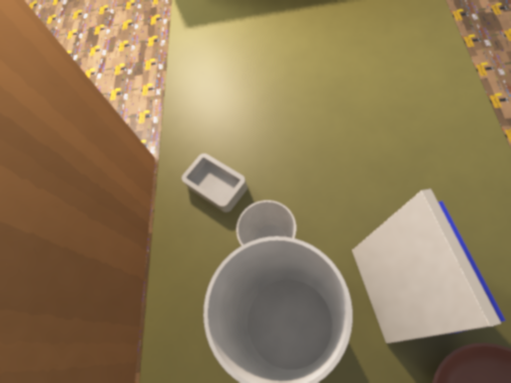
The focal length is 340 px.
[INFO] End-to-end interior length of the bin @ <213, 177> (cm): 7.2
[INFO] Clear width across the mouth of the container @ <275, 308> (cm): 10.5
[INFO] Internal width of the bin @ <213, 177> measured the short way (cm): 4.1
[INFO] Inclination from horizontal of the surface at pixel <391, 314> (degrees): 74
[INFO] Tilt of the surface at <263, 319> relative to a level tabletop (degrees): 0
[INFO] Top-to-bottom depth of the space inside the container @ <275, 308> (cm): 16.7
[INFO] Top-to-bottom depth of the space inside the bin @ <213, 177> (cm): 1.7
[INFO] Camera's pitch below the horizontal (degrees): 64
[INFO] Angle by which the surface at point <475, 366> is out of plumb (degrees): 63
